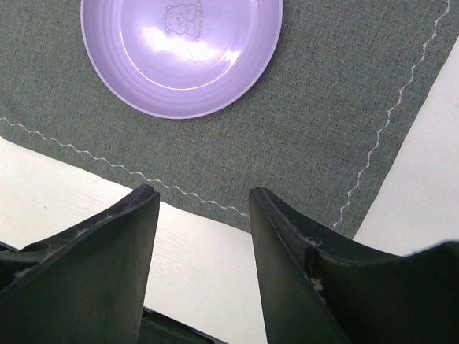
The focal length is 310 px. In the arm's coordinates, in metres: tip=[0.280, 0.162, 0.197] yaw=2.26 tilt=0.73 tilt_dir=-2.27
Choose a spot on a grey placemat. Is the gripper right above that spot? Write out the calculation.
Grey placemat: pixel (315, 135)
Going straight down, the gripper lands at: (232, 144)
Gap right in the image: about 0.083 m
Gap up in the image: about 0.012 m
Image right, in the arm's axes = (cos(yaw), sin(yaw)) = (cos(2.26), sin(2.26)) = (-0.636, 0.772)
Image up, in the arm's axes = (-sin(yaw), cos(yaw)) = (-0.772, -0.636)
Move = gap right * image right + gap up * image up = 0.083 * (-0.636, 0.772) + 0.012 * (-0.772, -0.636) = (-0.062, 0.056) m
New position = tip + move = (0.280, 0.162) + (-0.062, 0.056) = (0.218, 0.218) m
Distance to move = sqrt((-0.062)^2 + 0.056^2) = 0.084 m
Lined up (within 0.02 m)? 0.084 >= 0.02, so no
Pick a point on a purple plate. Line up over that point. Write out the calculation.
Purple plate: pixel (180, 38)
Going straight down, the gripper lands at: (232, 144)
Gap right in the image: about -0.056 m
Gap up in the image: about 0.108 m
Image right, in the arm's axes = (cos(yaw), sin(yaw)) = (cos(2.26), sin(2.26)) = (-0.636, 0.772)
Image up, in the arm's axes = (-sin(yaw), cos(yaw)) = (-0.772, -0.636)
Move = gap right * image right + gap up * image up = -0.056 * (-0.636, 0.772) + 0.108 * (-0.772, -0.636) = (-0.048, -0.112) m
New position = tip + move = (0.280, 0.162) + (-0.048, -0.112) = (0.232, 0.050) m
Distance to move = sqrt((-0.048)^2 + (-0.112)^2) = 0.122 m
Lined up to begin with (within 0.02 m)? 0.122 >= 0.02, so no
